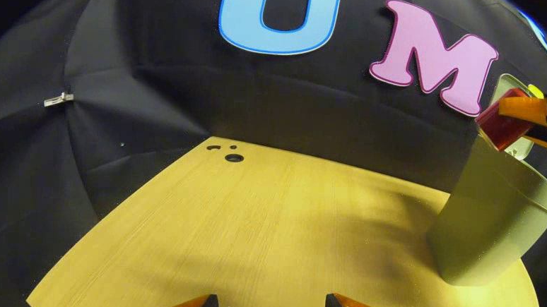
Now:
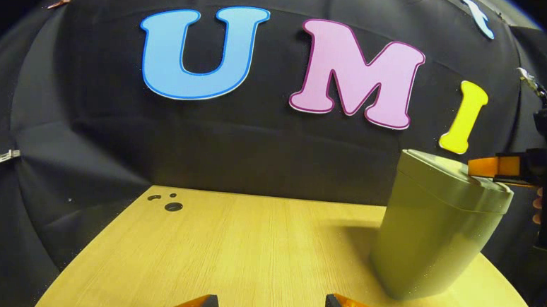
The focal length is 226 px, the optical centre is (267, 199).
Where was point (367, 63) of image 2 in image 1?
[446, 47]
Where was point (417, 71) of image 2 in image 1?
[491, 65]
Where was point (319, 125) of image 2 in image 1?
[395, 97]
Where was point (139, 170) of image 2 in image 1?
[200, 120]
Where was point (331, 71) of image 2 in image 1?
[413, 48]
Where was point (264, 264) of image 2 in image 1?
[327, 227]
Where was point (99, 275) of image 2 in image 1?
[148, 221]
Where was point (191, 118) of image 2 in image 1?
[266, 73]
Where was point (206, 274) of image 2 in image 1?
[269, 228]
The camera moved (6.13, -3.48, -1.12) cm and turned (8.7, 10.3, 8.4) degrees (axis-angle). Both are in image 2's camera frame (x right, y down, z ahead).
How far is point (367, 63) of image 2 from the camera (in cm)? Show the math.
Same point in image 1: (446, 47)
Lens distortion: too large to triangulate
Depth by eye ≈ 44.7 cm
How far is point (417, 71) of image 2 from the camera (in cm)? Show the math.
Same point in image 1: (491, 65)
Lens distortion: too large to triangulate
Depth by eye ≈ 43.6 cm
